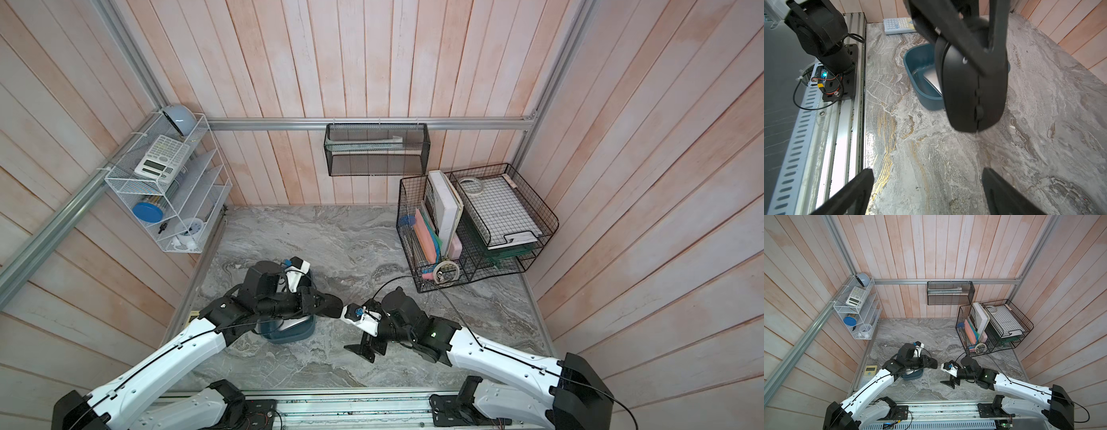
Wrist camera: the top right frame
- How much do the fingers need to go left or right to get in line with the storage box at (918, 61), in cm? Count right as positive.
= -3.2
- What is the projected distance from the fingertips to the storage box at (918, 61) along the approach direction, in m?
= 0.287
